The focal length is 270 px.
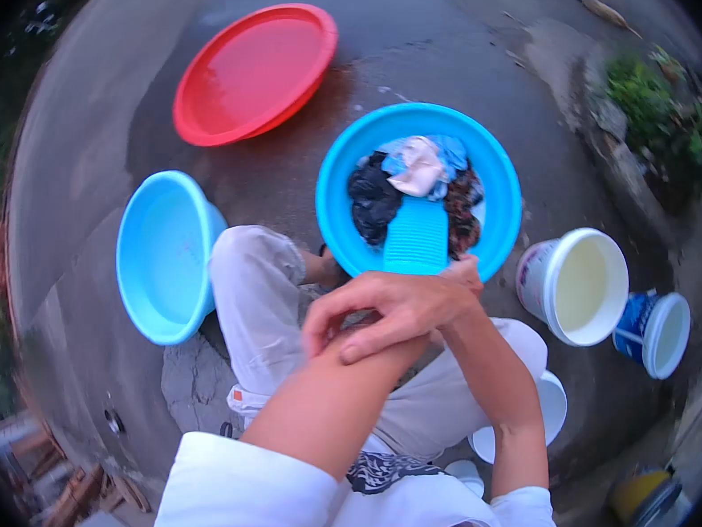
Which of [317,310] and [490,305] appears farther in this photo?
[490,305]

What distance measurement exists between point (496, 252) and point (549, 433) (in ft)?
1.62

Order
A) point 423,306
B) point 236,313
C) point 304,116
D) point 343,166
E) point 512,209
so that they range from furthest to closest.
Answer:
1. point 304,116
2. point 343,166
3. point 512,209
4. point 236,313
5. point 423,306

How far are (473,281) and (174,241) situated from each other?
2.950 ft

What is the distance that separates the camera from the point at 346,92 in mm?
782

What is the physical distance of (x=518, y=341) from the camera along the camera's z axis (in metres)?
0.31

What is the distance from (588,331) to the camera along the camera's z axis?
497 millimetres

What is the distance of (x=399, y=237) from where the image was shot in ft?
2.16

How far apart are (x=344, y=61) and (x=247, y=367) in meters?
0.95

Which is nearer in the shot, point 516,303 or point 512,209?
point 512,209

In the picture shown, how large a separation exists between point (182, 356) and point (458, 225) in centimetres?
108.5

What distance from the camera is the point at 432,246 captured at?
0.65 metres

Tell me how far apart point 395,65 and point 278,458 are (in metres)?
0.99

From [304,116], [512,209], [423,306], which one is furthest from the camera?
[304,116]

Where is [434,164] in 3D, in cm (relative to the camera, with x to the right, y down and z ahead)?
(20.5, -24.5, 62.3)

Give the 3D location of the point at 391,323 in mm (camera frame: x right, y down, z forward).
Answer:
(31, 46, 204)

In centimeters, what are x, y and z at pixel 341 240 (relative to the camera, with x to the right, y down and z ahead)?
(-2.3, -5.6, 65.7)

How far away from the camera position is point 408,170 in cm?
65.2

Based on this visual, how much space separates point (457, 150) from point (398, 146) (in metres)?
0.16

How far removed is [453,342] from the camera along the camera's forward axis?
25.0cm

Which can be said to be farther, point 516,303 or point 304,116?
point 304,116

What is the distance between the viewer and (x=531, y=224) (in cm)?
68.5

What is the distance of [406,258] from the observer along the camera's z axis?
644 mm
